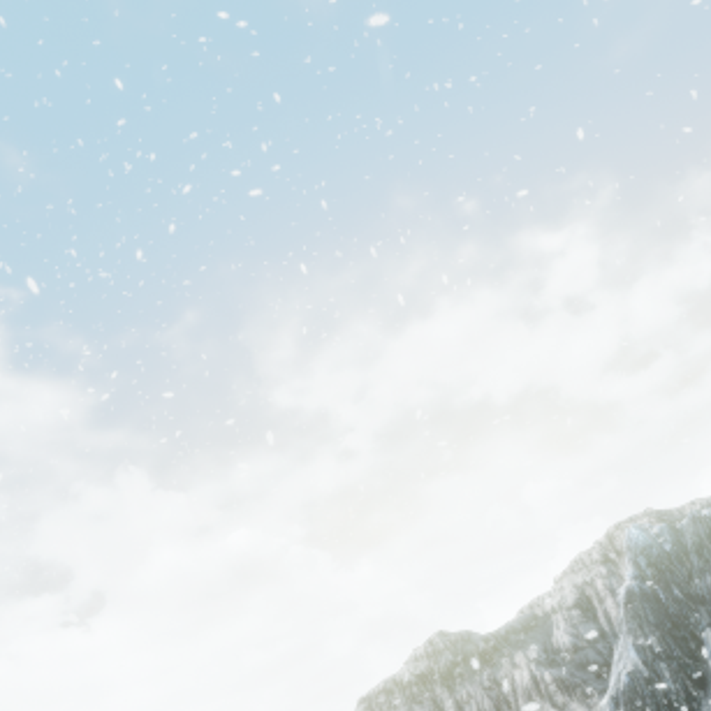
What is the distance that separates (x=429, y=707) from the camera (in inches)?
636

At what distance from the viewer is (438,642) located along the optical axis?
17.7 metres

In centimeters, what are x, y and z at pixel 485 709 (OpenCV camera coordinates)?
(297, 812, 1547)

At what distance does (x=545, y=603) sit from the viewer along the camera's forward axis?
1884cm

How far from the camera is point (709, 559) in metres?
14.1

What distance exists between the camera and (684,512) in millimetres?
18941

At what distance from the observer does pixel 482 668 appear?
54.7 feet

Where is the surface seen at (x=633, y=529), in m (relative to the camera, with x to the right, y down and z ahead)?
(6.33, 3.98, 15.71)

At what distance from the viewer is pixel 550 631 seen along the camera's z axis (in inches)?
685

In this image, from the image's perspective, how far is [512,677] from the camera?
16154 mm

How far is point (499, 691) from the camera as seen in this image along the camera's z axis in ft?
52.2
